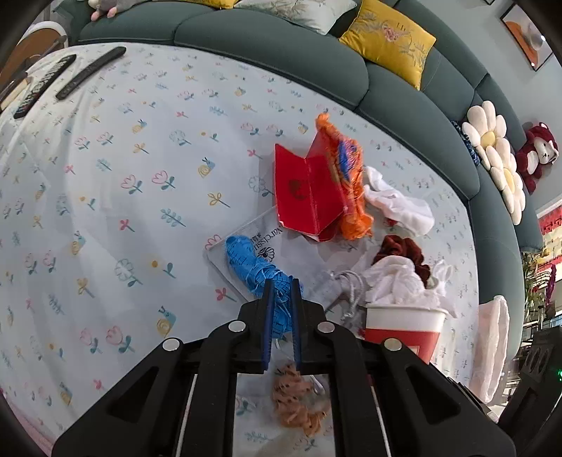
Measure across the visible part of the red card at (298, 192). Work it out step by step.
Physical span ~ 5.5 cm
Opposite edges: (275, 195), (340, 187)
Span in pixels = sqrt((340 - 275)**2 + (195 - 187)**2) = 65 px
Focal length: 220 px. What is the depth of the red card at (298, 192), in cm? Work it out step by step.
Distance = focal length * physical span / span in pixels = 220 * 5.5 / 65 = 18.6 cm
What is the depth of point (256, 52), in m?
0.51
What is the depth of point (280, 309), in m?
0.12
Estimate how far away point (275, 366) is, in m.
0.14
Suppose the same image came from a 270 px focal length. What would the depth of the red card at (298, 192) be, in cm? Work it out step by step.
Distance = focal length * physical span / span in pixels = 270 * 5.5 / 65 = 22.8 cm
